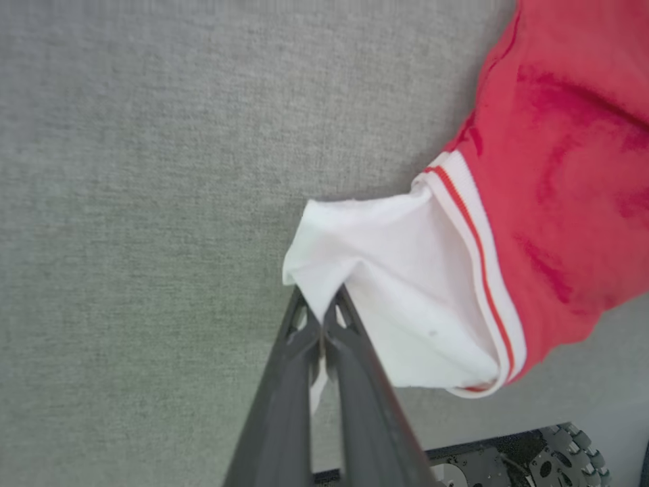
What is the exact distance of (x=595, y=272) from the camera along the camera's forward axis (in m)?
0.15

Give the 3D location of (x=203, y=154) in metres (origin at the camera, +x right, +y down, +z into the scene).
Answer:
(-0.042, -0.031, 0.113)

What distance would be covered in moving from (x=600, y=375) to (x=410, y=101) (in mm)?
213

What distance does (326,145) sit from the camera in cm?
12.3

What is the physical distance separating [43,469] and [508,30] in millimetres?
258

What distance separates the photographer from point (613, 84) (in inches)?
5.54

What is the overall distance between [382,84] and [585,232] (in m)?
0.11

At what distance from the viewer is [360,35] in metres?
0.12

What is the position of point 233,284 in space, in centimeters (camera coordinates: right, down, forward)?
(-3.4, 1.5, 12.4)

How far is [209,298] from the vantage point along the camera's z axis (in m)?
0.12

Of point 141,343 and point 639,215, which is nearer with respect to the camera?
point 141,343

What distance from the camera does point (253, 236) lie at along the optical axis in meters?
0.12

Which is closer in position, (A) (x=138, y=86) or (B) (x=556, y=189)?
(A) (x=138, y=86)

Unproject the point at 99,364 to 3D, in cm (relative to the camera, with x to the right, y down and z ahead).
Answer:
(-8.1, 4.4, 11.8)

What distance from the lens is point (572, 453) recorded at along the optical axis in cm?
44.9

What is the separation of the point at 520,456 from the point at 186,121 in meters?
0.57

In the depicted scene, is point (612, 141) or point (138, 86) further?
point (612, 141)

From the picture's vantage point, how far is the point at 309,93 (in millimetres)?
119

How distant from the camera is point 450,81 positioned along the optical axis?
0.13 meters

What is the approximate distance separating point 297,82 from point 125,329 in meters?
0.11

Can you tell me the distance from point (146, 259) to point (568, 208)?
0.17 m
